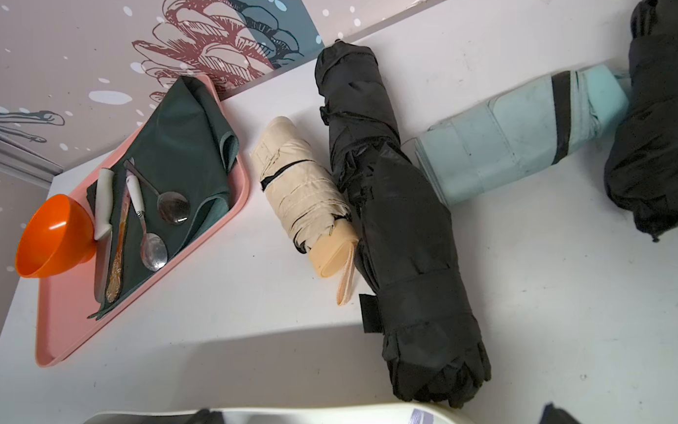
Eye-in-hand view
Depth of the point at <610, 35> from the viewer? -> 11 inches
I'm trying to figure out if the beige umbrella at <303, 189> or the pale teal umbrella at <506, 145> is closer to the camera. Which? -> The pale teal umbrella
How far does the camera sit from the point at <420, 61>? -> 14 inches
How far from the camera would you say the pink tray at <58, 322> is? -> 20 inches
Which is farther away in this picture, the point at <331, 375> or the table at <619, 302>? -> The point at <331, 375>
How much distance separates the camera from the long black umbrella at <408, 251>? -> 9 inches
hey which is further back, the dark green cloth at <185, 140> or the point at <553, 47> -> The dark green cloth at <185, 140>
